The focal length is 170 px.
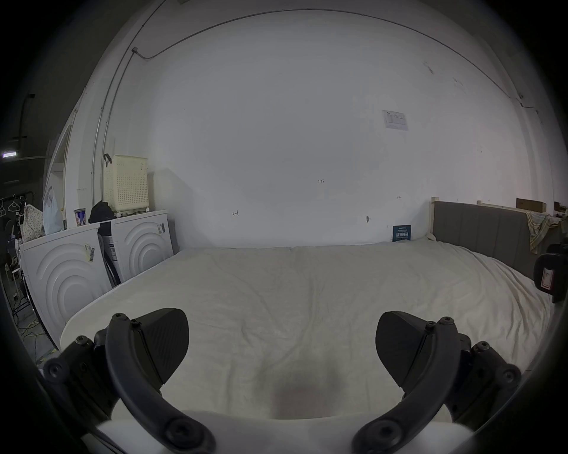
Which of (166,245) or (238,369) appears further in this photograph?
(166,245)

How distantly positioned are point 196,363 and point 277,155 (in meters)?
0.812

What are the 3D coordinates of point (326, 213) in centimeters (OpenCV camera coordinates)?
(20.4, -7.1, 80.7)

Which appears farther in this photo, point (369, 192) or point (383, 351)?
point (369, 192)

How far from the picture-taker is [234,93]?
0.689 meters

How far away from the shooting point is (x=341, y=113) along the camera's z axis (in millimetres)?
706

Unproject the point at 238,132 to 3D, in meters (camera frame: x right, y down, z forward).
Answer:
(-0.230, -0.480, 0.740)

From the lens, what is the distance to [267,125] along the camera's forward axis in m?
0.732

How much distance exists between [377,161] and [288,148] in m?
0.459

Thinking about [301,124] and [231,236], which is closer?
[301,124]

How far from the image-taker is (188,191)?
0.805 metres

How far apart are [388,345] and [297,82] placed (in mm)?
1030

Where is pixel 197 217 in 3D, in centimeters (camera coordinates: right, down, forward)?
(-46.8, -5.7, 83.4)

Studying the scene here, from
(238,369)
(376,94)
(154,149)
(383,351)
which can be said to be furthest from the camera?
(154,149)

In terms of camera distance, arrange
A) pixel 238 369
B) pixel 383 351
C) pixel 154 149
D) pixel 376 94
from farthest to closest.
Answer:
pixel 154 149 > pixel 376 94 > pixel 238 369 > pixel 383 351

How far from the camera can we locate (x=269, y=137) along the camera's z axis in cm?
74.4

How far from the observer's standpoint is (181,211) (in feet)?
2.717

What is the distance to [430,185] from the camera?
750mm

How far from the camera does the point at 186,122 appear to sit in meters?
0.717

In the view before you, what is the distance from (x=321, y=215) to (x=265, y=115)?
58.0 centimetres

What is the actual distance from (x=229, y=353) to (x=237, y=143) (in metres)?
0.839

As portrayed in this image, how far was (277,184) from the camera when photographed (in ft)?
2.579

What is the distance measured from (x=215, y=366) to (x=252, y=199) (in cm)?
70.8
